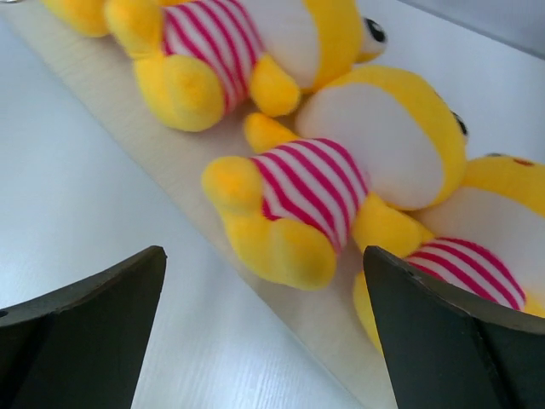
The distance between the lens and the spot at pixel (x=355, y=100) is 0.204 m.
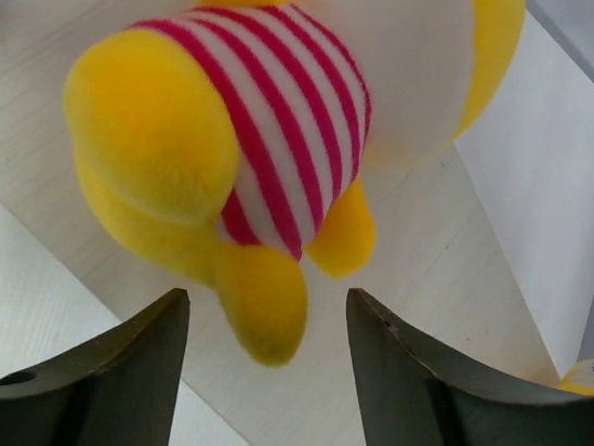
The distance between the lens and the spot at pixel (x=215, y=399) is 0.185 m.
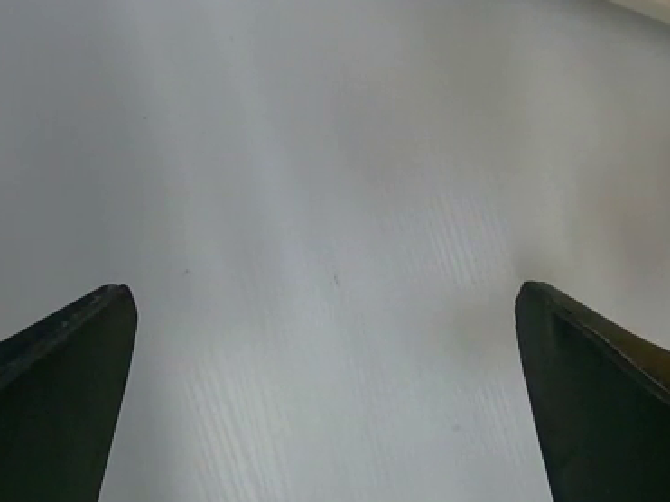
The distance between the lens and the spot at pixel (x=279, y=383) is 0.408 m.
